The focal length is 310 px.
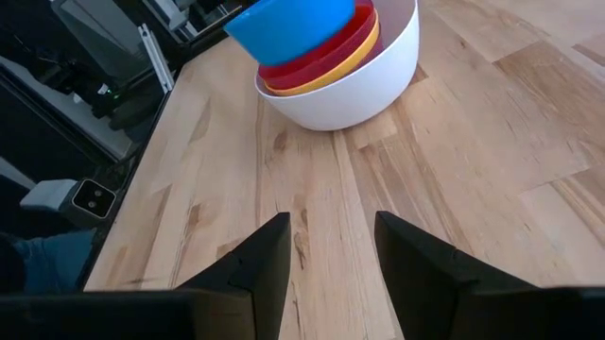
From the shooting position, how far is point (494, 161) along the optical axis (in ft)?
0.640

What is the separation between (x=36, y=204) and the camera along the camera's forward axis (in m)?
0.861

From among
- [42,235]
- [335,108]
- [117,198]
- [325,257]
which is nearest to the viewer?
[325,257]

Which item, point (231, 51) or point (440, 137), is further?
point (231, 51)

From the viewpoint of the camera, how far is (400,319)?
0.085 m

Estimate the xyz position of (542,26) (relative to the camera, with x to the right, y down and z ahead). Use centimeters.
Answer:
(19.2, -11.6, 24.5)

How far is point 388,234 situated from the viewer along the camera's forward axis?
0.090 m

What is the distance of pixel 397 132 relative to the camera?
0.822ft

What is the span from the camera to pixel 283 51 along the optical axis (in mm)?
240

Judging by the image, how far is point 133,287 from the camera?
0.292 metres

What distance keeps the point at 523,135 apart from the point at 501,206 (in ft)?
0.180

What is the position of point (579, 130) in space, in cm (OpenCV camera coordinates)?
(16.4, -2.4, 18.1)

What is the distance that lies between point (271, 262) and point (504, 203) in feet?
0.534

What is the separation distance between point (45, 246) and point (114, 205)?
62.0 centimetres

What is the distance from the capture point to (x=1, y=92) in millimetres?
1819

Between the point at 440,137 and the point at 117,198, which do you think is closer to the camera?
the point at 440,137

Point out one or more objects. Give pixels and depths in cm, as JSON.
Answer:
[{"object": "pink-red bowl", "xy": [317, 55], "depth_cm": 24.3}, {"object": "yellow bowl", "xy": [334, 73], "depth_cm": 23.8}]
